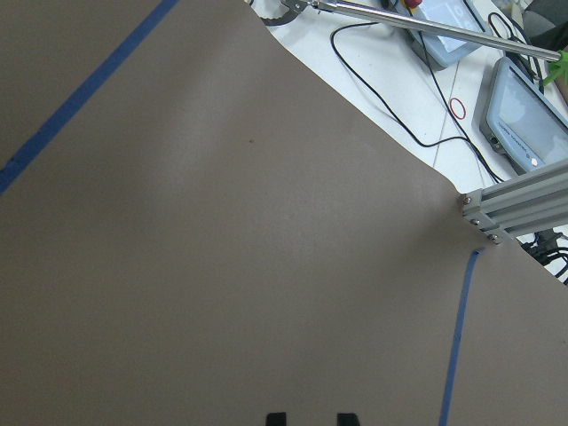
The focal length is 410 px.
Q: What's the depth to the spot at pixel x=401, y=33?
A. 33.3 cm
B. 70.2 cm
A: B.
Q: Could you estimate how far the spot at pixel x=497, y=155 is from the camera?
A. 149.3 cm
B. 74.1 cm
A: B.
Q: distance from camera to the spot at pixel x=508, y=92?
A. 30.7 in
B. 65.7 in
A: A.
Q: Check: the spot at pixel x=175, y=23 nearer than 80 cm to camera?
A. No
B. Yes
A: B.
